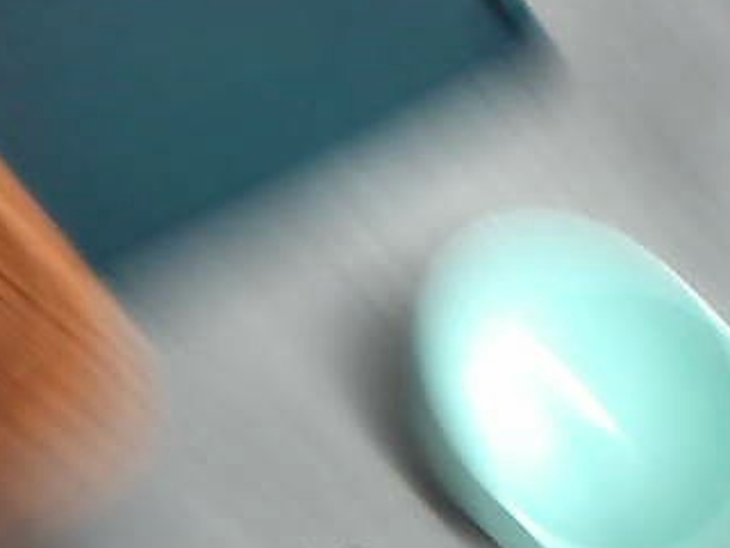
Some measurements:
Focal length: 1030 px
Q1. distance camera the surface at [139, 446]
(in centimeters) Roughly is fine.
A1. About 35 cm.

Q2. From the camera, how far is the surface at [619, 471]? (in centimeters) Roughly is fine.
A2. 40 cm, roughly.

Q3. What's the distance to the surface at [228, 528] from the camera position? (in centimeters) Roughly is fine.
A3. It's about 34 cm away.

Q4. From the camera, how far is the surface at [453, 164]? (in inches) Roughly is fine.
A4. 18 in or so.

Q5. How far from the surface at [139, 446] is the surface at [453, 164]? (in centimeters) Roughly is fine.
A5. Straight line: 20 cm.

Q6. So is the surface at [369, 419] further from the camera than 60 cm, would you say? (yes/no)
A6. No.

